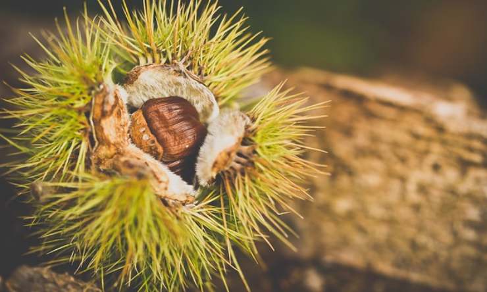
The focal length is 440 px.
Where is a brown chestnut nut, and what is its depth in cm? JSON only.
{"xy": [170, 133], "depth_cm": 12.4}
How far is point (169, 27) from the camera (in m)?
0.125
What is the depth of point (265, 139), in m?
0.122
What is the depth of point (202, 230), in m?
0.125
